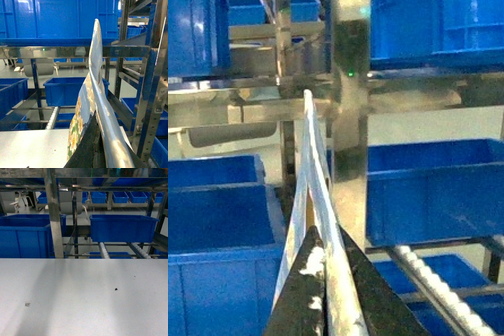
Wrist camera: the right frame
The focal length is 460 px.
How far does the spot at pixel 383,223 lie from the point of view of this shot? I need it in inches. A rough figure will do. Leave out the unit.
40
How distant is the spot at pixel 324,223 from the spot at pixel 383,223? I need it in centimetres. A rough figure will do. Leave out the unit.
94
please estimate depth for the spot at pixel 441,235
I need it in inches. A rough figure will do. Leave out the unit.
42
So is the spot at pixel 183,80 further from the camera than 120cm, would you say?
No
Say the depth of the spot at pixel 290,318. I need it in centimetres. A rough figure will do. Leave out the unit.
7
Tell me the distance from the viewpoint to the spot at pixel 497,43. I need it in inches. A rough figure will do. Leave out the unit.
18
